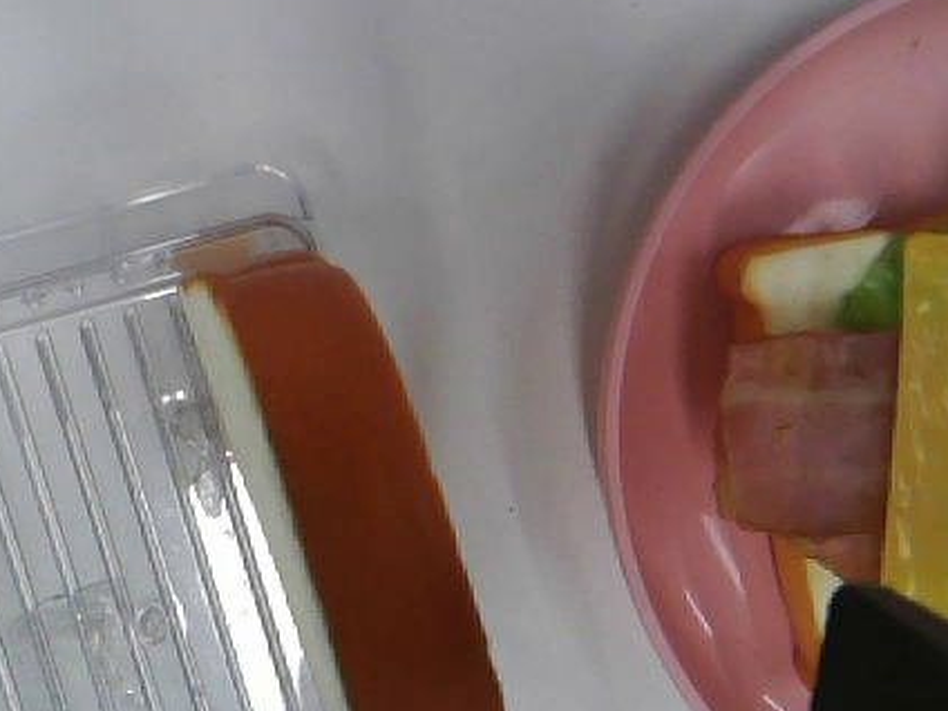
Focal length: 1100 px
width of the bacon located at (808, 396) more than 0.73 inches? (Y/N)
Y
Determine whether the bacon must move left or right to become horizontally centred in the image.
left
